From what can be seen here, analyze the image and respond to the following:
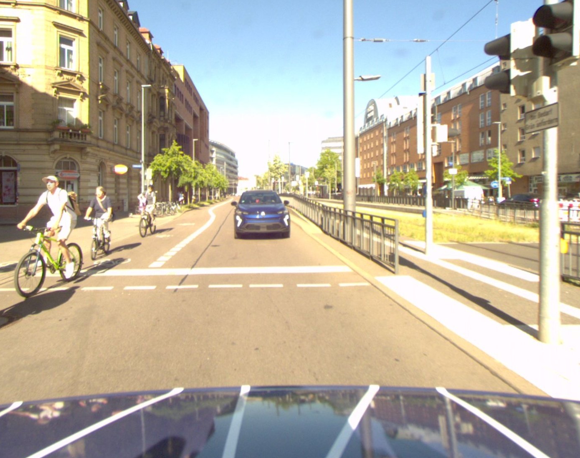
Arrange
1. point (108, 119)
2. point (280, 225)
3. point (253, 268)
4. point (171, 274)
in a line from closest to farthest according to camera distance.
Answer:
point (171, 274) < point (253, 268) < point (280, 225) < point (108, 119)

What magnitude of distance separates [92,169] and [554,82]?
1906 inches

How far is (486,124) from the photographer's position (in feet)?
190

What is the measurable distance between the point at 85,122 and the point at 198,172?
2007 centimetres

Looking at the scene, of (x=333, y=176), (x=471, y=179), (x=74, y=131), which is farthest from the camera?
(x=333, y=176)

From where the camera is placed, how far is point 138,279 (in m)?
7.21

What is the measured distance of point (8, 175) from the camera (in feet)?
67.7

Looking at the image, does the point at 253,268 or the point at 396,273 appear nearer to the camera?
the point at 396,273

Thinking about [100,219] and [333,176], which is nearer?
[100,219]

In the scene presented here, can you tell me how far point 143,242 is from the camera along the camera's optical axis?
1225 cm

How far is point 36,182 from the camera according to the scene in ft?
67.8

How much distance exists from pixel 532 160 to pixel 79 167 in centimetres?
4946

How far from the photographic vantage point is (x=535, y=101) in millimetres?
47459

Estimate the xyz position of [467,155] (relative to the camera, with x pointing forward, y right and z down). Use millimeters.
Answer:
(63445, 27523, -11784)

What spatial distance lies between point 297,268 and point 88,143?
19.6 meters

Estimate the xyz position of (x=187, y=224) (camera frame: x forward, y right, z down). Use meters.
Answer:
(19.46, -5.53, -0.23)

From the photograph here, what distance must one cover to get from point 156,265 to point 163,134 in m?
35.5

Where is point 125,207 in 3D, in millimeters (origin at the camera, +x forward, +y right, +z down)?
(29407, -13579, -1733)

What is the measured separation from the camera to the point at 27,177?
20.5 meters

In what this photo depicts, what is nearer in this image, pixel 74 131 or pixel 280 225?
pixel 280 225

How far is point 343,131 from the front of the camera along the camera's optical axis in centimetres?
1056

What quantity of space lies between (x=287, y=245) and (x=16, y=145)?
61.7 feet

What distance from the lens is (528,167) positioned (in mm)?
49221
